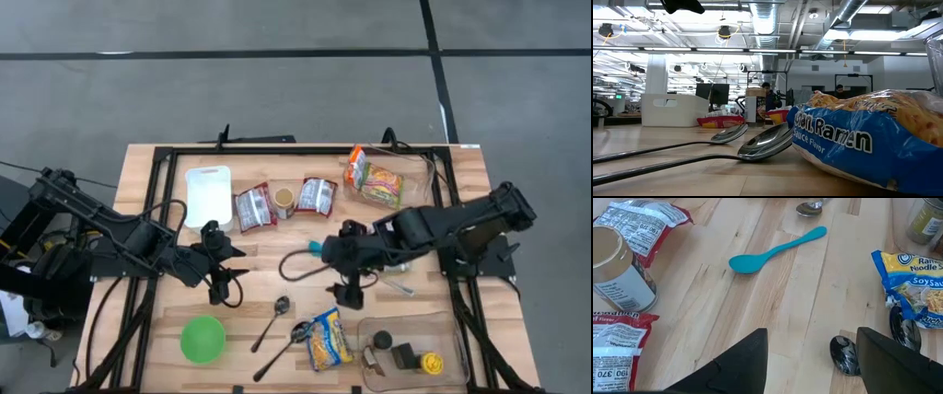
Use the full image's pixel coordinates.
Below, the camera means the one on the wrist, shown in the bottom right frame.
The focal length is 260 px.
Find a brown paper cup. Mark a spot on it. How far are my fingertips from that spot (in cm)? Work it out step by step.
Where the fingertips would meet: at (816, 339), depth ≈ 11.0 cm
Brown paper cup: at (606, 268), depth ≈ 25.3 cm
Ahead = object depth - fingertip depth = 25.3 - 11.0 = 14.3 cm
Right of the fingertips ≈ -19.3 cm
Down from the fingertips ≈ -4.5 cm
Distance = √(ahead² + right² + down²) = √(14.3² + (-19.3)² + (-4.5)²) = 24.4 cm
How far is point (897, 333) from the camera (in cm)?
33.5
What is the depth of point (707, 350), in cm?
32.4
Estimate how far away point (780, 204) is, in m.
0.465
